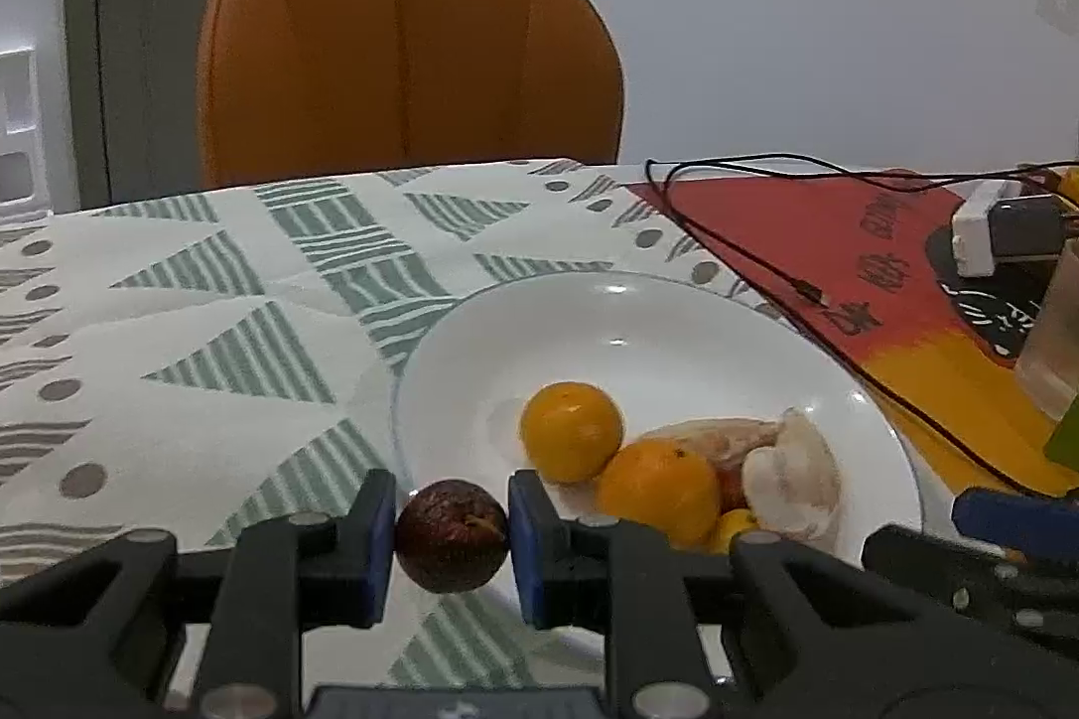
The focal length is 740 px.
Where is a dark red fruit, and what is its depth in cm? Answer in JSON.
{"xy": [450, 539], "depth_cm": 12.7}
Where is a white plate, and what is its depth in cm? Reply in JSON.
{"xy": [675, 351], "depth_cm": 32.5}
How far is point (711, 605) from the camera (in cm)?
9.4
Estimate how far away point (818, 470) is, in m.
0.252
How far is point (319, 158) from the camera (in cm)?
66.3
